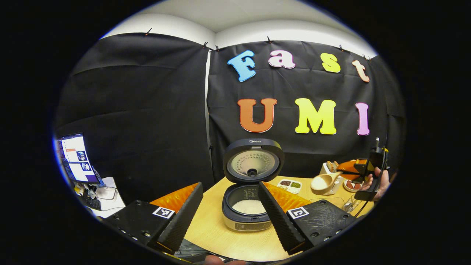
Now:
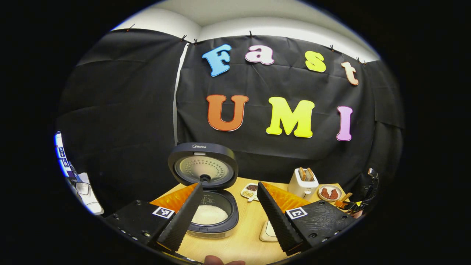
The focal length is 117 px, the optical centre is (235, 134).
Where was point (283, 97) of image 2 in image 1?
[308, 98]
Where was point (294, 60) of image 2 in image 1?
[312, 63]
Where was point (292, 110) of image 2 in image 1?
[316, 110]
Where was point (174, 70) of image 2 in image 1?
[202, 76]
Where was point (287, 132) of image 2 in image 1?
[314, 130]
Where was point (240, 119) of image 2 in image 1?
[270, 120]
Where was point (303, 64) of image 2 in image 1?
[320, 66]
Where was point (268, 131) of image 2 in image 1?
[296, 130]
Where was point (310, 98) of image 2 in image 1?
[331, 97]
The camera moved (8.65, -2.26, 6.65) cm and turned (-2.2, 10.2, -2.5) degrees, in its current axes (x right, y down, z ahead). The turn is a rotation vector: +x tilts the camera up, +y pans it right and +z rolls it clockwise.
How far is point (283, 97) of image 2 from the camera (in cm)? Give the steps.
Match in image 1: (308, 98)
Lens distortion: too large to triangulate
Estimated depth ≈ 70.4 cm
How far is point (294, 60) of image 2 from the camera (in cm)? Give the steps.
Match in image 1: (312, 63)
Lens distortion: too large to triangulate
Estimated depth ≈ 61.3 cm
